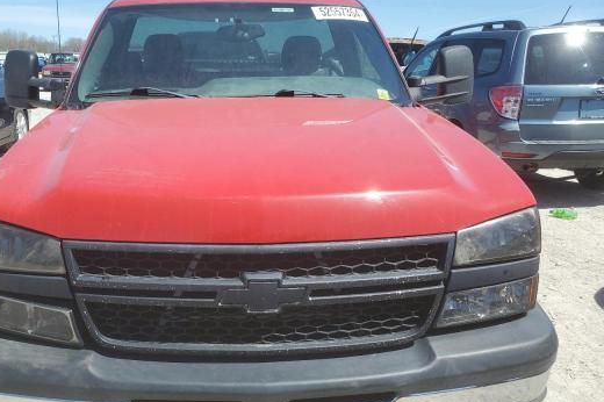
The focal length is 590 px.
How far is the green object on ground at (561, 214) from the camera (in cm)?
606.6
